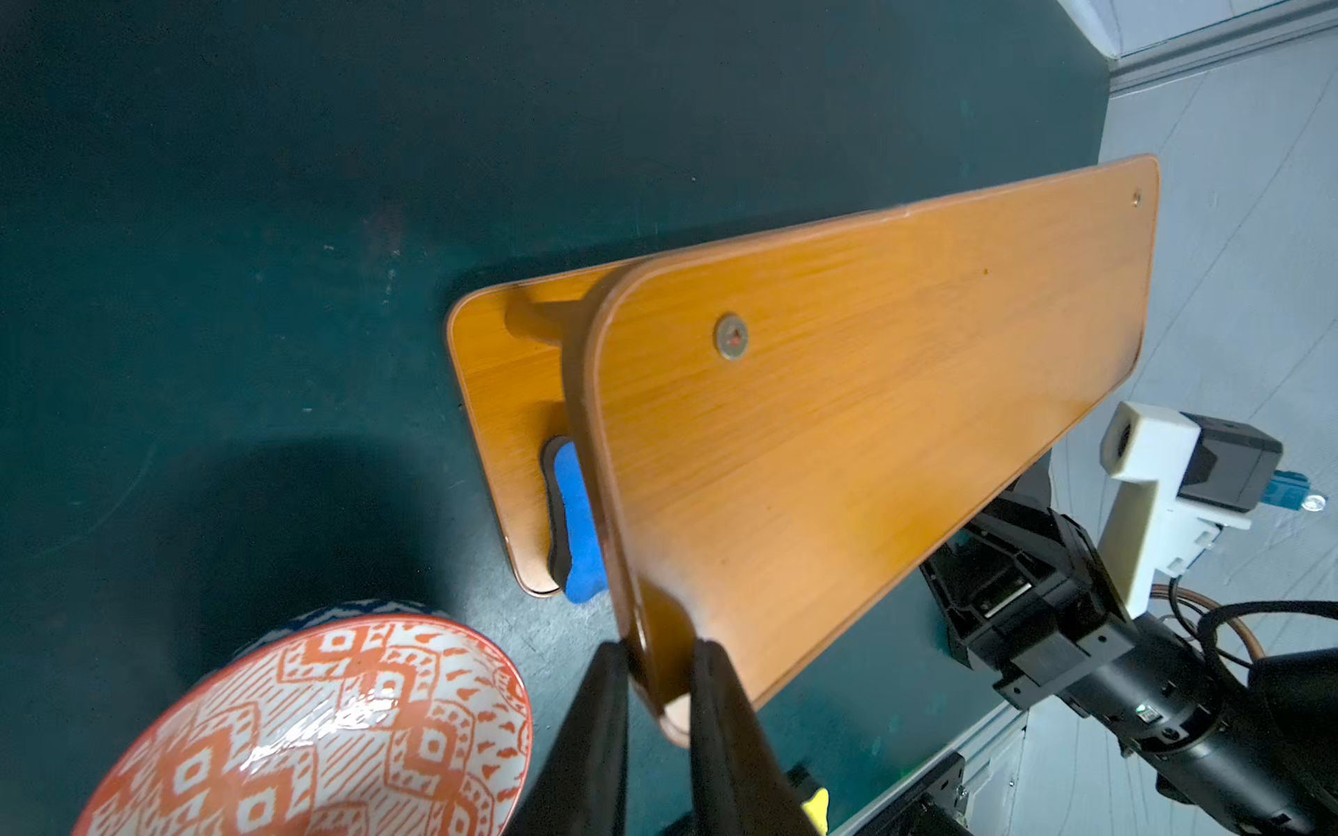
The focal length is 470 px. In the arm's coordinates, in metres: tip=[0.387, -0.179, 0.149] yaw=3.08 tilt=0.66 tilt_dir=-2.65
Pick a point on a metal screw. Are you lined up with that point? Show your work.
Metal screw: at (732, 332)
Going straight down, the gripper lands at: (662, 670)
Gap right in the picture ≈ 0.015 m
Gap up in the picture ≈ 0.064 m
Picture right, in the arm's axes = (cos(yaw), sin(yaw)) = (cos(3.08), sin(3.08)) = (-0.998, 0.062)
Picture up, in the arm's axes = (-sin(yaw), cos(yaw)) = (-0.062, -0.998)
Move = gap right · picture right + gap up · picture up = 0.015 · (-0.998, 0.062) + 0.064 · (-0.062, -0.998) = (-0.019, -0.063) m
Goal = tip + move = (0.387, -0.179) + (-0.019, -0.063) = (0.368, -0.242) m
Length of the move = √((-0.019)² + (-0.063)²) = 0.066 m
Lined up (within 0.02 m)? 0.066 ≥ 0.02, so no
